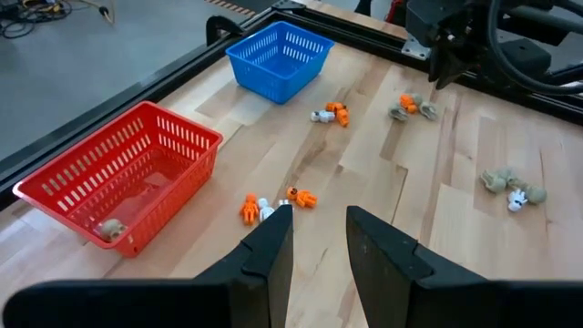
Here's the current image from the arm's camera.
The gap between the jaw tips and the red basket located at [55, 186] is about 29 cm.
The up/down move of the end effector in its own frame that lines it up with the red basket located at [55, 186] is 6 cm down.
